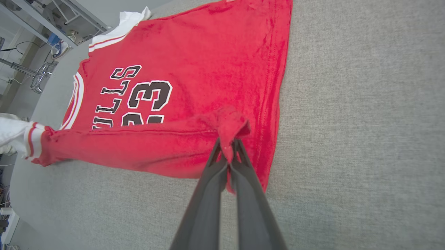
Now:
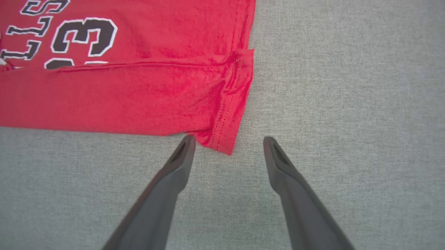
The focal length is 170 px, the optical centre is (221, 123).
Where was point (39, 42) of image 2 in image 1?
[120, 100]
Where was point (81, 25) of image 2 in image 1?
[148, 86]
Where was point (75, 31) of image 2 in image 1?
[144, 91]
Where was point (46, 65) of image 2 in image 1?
[123, 117]
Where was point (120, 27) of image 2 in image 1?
[174, 87]
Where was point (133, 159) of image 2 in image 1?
[178, 199]
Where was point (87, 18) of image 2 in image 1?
[152, 81]
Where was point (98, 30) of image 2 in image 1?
[159, 89]
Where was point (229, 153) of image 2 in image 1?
hidden
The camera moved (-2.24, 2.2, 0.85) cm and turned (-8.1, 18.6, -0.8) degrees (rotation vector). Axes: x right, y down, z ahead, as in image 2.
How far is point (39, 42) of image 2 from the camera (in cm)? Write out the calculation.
Match in image 1: (120, 100)
Lens distortion: too large to triangulate
Estimated depth: about 18.6 cm
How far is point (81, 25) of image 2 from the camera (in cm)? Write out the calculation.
Match in image 1: (148, 86)
Lens distortion: too large to triangulate
Estimated depth: about 18.2 cm
